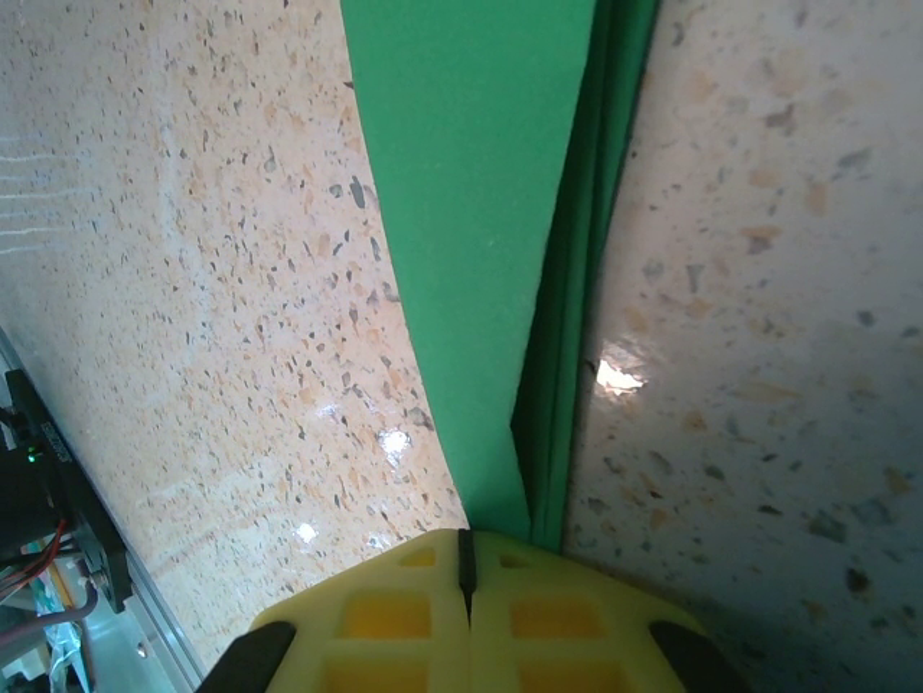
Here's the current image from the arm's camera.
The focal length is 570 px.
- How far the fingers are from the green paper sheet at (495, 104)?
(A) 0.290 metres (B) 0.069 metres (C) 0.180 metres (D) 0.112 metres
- (B)
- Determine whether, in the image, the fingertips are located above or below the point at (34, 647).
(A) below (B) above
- (B)
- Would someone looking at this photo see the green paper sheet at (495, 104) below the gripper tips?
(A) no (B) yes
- (A)
